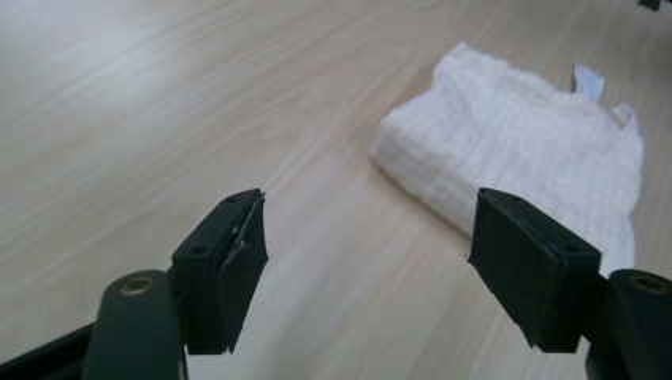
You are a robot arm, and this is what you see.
(1) Need depth of the surface at <390, 325> from the camera. [centimeters] Format: JSON
Solution: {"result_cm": 17.0}
(2) When you look at this photo, can you tell me which of the two, the surface at <563, 106> or the surface at <346, 189>, is positioned farther away from the camera that took it? Format: JSON
Solution: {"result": "surface at <563, 106>"}
(3) Give the depth of the surface at <173, 83> relative to the camera. [centimeters] Format: JSON
Solution: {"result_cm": 23.0}
(4) Work out how far the surface at <641, 155> is from the camera's viewpoint. [centimeters] Format: JSON
Solution: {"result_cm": 23.2}
(5) how far is it the surface at <390, 325> to the surface at <563, 106>
[centimeters] Format: JSON
Solution: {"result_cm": 20.1}
